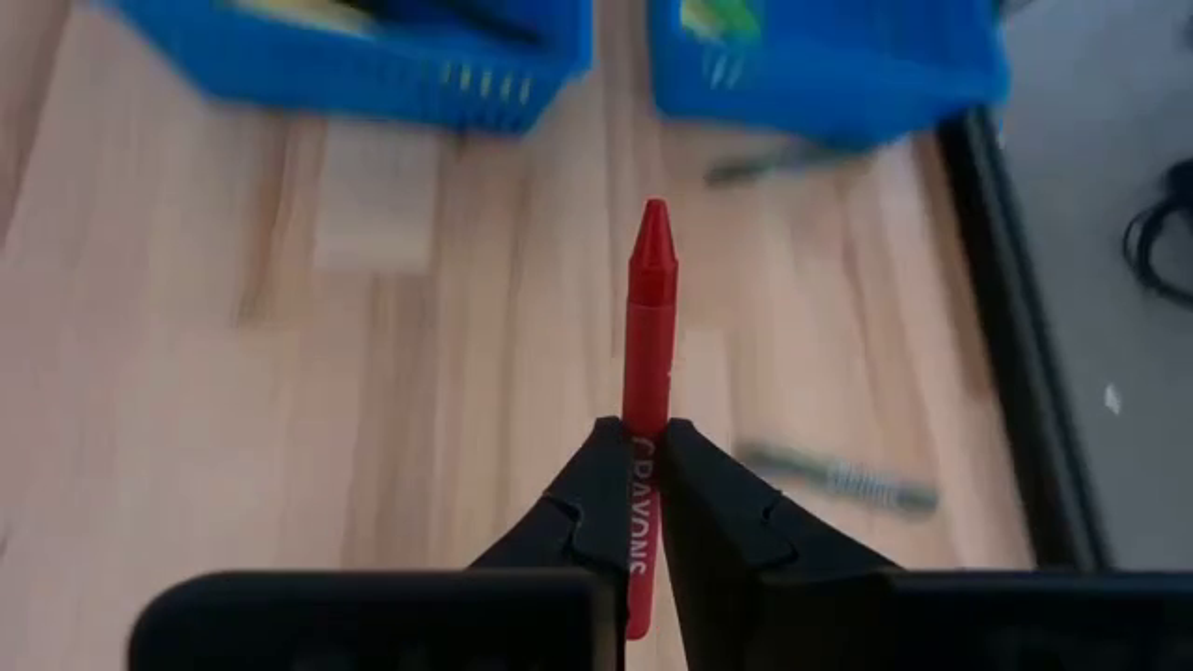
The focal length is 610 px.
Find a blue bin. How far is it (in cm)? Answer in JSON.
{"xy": [457, 81], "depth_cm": 20.8}
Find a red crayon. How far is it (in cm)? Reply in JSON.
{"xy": [653, 261], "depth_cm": 8.8}
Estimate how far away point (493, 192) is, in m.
0.243
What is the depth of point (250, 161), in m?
0.223
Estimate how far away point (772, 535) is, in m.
0.066
